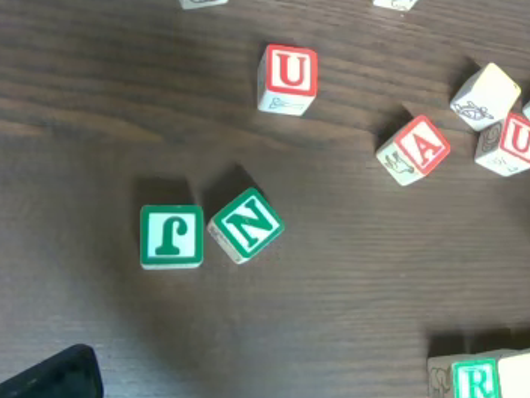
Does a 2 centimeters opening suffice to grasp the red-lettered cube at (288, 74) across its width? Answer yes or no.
No
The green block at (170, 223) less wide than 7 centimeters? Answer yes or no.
Yes
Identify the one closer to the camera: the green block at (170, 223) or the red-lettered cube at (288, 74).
The green block
